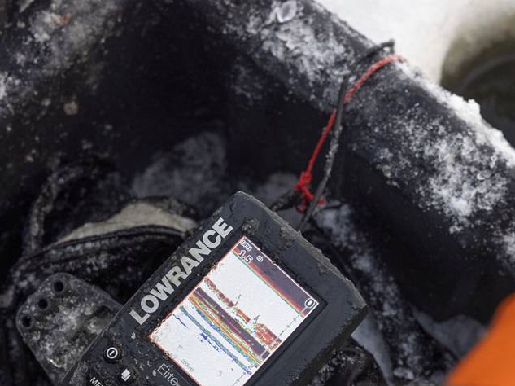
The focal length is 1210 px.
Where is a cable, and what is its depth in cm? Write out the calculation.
Position in the image: (337, 129)
Opposite edges: (298, 230), (382, 42)
Span in pixels = sqrt((382 - 298)**2 + (230 - 42)**2) = 206 px
Physical span ~ 11.4 cm
Distance from the camera = focal length * physical span / span in pixels = 1210 * 11.4 / 206 = 67.0 cm
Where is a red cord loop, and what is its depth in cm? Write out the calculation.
Position in the image: (327, 130)
Opposite edges: (296, 208), (387, 55)
Span in pixels = sqrt((387 - 296)**2 + (208 - 55)**2) = 178 px
Physical span ~ 10.4 cm
Distance from the camera = focal length * physical span / span in pixels = 1210 * 10.4 / 178 = 70.7 cm
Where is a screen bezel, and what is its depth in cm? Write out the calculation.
Position in the image: (194, 282)
Opposite edges: (173, 366), (285, 264)
Span in pixels = sqrt((285 - 173)**2 + (366 - 264)**2) = 151 px
Physical span ~ 8.0 cm
Distance from the camera = focal length * physical span / span in pixels = 1210 * 8.0 / 151 = 64.1 cm
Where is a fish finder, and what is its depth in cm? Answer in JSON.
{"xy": [211, 349], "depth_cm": 63.7}
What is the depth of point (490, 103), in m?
0.81
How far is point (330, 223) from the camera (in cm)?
73.6
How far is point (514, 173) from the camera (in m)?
0.65
